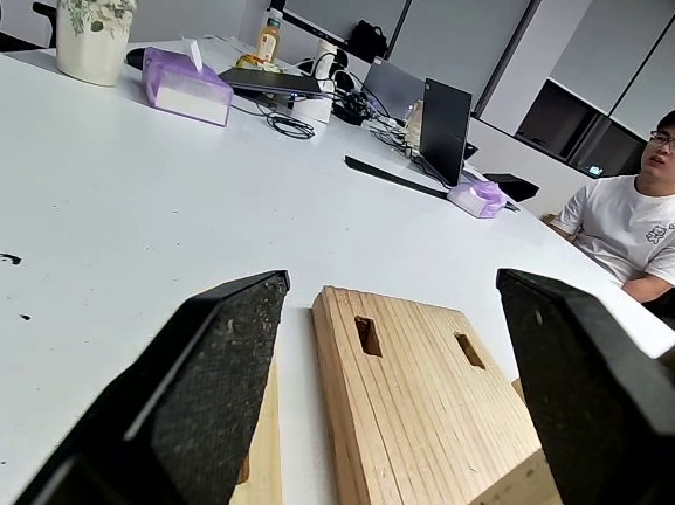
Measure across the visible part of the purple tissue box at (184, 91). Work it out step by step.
True span ≈ 7.5 cm
Endpoints: (179, 113), (192, 62)
Span in the image = √((192 − 179)² + (113 − 62)²) = 53 px
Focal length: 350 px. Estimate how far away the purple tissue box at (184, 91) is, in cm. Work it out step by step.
Distance = focal length × true span / span in the image = 350 × 7.5 / 53 = 49.5 cm
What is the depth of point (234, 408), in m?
0.070
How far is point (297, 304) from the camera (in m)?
0.268
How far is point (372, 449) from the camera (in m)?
0.168
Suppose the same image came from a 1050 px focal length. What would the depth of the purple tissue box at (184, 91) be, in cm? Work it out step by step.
Distance = focal length × true span / span in the image = 1050 × 7.5 / 53 = 148.6 cm
